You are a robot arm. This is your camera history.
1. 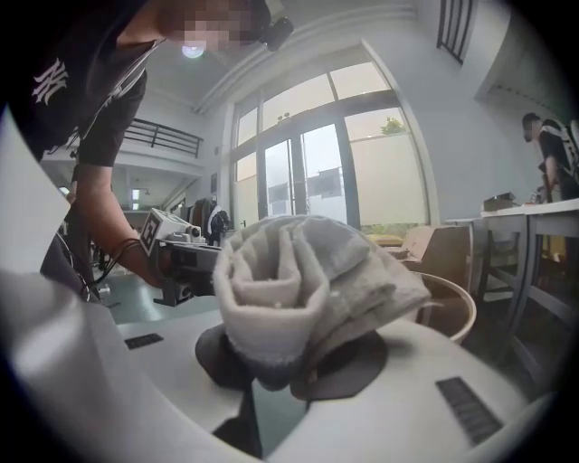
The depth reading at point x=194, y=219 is 2.60 m.
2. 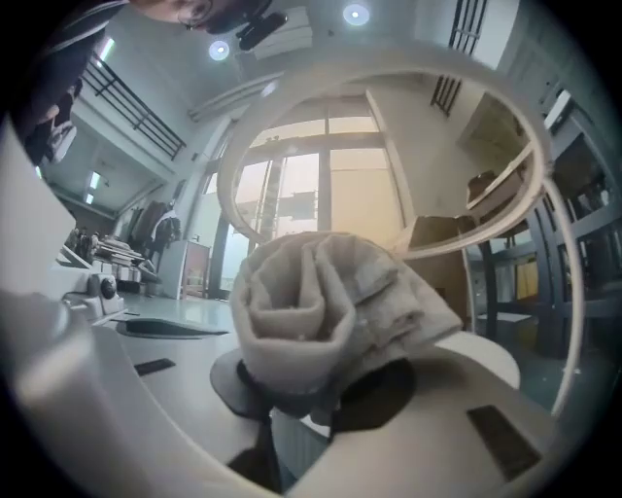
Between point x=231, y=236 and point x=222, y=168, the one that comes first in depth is point x=222, y=168.
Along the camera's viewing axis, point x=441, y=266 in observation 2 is 0.59 m out.
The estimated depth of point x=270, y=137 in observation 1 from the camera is 2.42 m.
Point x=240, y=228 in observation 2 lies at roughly 0.27 m from the camera.
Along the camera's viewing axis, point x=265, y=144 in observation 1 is 2.49 m out.
